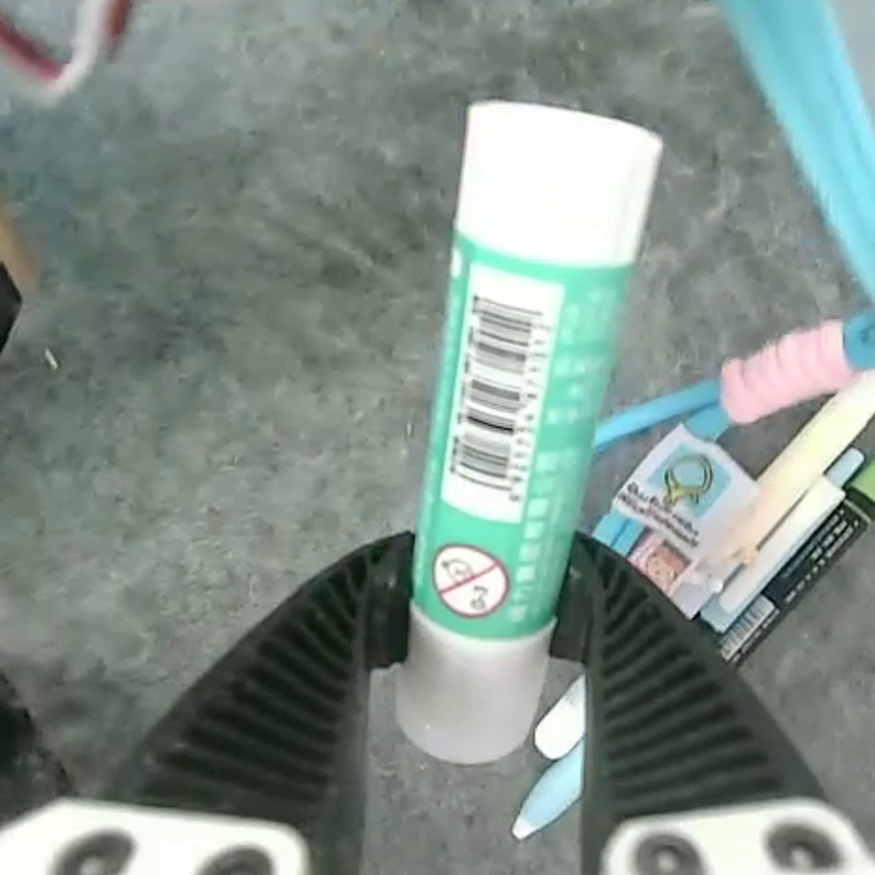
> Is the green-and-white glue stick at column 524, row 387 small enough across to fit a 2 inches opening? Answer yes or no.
yes
